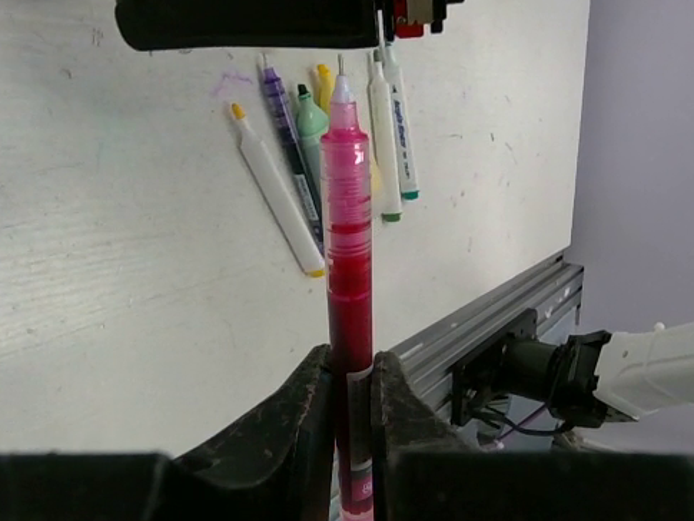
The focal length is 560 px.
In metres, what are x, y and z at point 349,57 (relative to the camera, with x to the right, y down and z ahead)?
(0.002, -0.123, 0.352)

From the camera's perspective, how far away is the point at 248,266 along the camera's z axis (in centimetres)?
30.6

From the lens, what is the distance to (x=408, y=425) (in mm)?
90

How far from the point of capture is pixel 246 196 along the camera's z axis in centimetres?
30.0

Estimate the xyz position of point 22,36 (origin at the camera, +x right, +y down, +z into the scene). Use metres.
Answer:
(-0.115, -0.079, 0.209)

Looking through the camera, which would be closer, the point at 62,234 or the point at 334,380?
the point at 334,380

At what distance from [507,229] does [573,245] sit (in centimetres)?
29.0

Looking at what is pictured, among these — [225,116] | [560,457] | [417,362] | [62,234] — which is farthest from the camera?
[417,362]

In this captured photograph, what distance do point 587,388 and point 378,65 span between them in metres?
0.34

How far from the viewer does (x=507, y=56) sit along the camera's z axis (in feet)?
1.73

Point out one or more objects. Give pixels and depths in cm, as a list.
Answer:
- bare-tipped pink pen (347, 222): 11.3 cm

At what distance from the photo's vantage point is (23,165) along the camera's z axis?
21.4 cm

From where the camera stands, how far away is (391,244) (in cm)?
41.4

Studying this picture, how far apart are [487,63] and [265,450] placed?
482 millimetres

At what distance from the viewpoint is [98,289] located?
242 mm

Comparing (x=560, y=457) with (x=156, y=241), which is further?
(x=156, y=241)

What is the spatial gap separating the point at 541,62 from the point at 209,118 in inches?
17.41

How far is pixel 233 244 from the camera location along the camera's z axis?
29.7 centimetres
